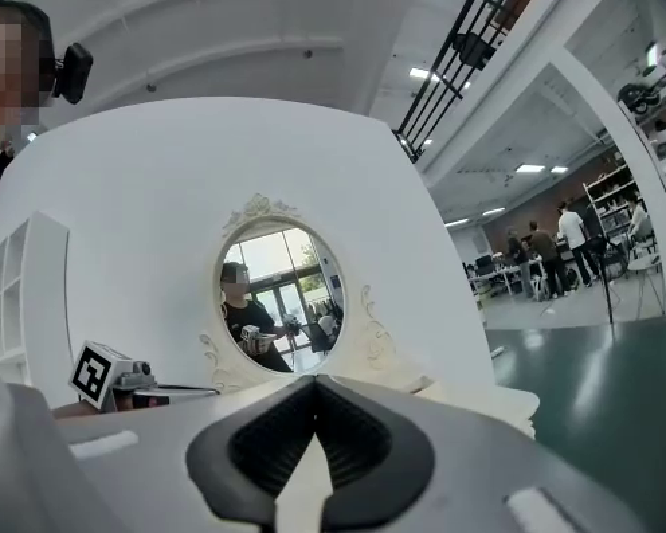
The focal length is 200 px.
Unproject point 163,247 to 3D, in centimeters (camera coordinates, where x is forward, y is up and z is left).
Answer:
(60.5, 7.6, 62.5)

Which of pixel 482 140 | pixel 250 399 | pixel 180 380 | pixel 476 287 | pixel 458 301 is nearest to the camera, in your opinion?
pixel 250 399

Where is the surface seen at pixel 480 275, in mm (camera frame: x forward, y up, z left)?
(4659, -213, -3778)

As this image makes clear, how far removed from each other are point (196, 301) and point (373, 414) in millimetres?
713

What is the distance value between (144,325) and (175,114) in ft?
3.711

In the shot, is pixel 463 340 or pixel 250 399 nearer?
pixel 250 399

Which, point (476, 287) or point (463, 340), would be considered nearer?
point (463, 340)

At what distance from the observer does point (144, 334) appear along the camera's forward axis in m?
0.510

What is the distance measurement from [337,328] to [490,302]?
5.283 metres

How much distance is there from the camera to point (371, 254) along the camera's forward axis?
776 millimetres

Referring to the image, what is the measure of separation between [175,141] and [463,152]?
9.872 feet

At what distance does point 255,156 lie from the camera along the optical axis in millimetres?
797

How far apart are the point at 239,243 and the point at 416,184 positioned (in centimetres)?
88.0

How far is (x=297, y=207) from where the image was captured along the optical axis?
76.0 centimetres

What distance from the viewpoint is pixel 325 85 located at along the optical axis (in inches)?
131.70

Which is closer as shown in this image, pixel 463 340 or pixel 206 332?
pixel 206 332

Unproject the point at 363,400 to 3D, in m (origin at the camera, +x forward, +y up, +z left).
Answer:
(0.079, -0.059, -0.014)

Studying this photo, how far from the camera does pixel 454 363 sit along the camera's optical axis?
0.740 metres

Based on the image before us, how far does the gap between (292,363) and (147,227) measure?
0.768m

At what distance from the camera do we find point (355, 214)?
0.814 metres

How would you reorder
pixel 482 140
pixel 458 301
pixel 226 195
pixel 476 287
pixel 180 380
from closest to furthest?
pixel 180 380
pixel 226 195
pixel 458 301
pixel 482 140
pixel 476 287

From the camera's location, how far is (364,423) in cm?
7.0

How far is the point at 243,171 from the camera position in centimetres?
76.4
